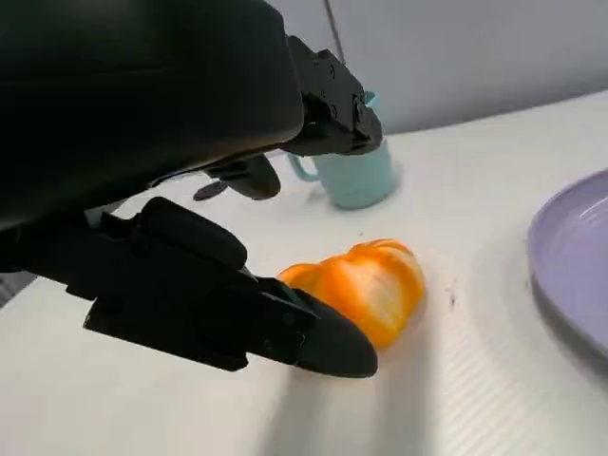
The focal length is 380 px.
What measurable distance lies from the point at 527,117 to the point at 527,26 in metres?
0.105

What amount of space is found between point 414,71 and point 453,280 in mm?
341

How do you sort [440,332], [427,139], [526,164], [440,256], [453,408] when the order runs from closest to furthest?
[453,408] < [440,332] < [440,256] < [526,164] < [427,139]

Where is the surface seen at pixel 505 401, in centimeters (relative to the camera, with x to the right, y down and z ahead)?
(9.5, 8.4, 18.0)

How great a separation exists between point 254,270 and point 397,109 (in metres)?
0.324

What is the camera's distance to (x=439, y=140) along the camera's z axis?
1.444 ft

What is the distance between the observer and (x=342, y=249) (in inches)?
12.83

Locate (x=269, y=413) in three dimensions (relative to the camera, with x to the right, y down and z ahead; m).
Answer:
(-0.023, 0.108, 0.218)

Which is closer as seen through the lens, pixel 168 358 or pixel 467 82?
pixel 168 358

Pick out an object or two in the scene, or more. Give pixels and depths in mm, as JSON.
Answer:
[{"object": "teal cup", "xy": [351, 175], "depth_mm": 351}]

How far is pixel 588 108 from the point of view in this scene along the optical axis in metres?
0.387

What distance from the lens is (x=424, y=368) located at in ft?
0.685

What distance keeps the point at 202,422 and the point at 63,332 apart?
228 mm

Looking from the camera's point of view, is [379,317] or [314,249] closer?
[379,317]

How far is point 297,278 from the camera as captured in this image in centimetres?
23.2

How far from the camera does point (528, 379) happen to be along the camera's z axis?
0.605ft

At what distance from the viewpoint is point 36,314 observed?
0.419 metres

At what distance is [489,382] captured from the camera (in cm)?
19.0
